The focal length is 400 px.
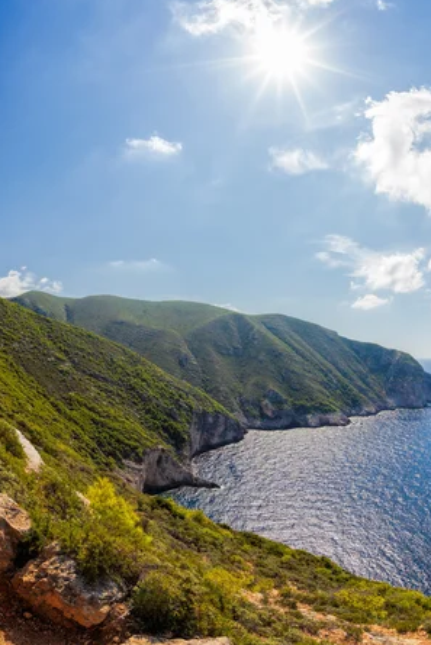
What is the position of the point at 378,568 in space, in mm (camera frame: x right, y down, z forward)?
(20611, 31561, 50408)

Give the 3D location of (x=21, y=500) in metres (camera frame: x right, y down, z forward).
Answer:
(-6.76, 6.26, 13.76)

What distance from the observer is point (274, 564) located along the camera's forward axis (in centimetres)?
3671

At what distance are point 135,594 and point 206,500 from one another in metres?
65.9

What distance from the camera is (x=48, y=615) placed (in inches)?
413

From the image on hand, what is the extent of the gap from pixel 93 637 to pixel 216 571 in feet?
47.1

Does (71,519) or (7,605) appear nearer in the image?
(7,605)

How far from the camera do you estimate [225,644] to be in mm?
10873

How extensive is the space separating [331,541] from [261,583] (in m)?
35.3

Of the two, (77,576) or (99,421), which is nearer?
(77,576)

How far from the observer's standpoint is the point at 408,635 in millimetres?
20201

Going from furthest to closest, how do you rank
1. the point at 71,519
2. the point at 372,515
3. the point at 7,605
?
the point at 372,515
the point at 71,519
the point at 7,605

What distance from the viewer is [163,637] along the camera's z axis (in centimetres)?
1073

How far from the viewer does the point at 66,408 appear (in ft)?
236

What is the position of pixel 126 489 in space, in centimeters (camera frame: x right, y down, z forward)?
(-1156, 2198, 5171)

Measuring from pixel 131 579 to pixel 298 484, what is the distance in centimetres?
7412

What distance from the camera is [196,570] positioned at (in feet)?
64.5

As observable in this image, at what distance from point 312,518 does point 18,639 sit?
63.4 meters

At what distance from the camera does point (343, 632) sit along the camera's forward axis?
1875cm

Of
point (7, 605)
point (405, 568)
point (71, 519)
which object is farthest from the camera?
point (405, 568)

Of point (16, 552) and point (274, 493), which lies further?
point (274, 493)

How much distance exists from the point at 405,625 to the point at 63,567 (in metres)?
19.8

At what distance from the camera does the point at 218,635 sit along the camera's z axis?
11.5 meters
